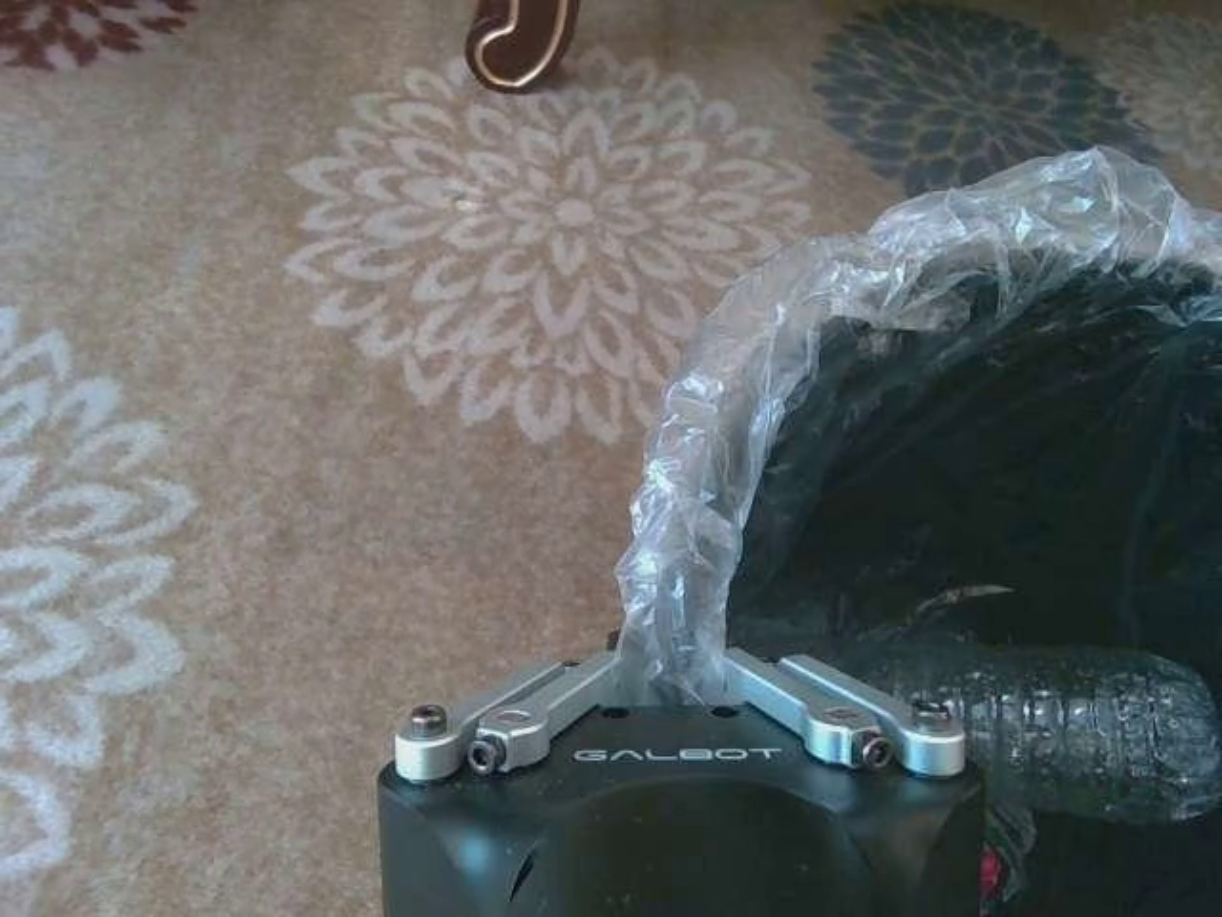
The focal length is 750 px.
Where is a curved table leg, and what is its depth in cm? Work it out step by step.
Position in the image: (520, 37)
Opposite edges: (466, 45), (566, 45)
Span in pixels = 566 - 466 = 100 px
True span ≈ 8.9 cm
Depth = focal length · true span / span in pixels = 750 · 8.9 / 100 = 66.8 cm
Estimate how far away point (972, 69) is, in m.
0.820
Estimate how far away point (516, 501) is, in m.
0.509
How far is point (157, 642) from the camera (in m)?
0.434
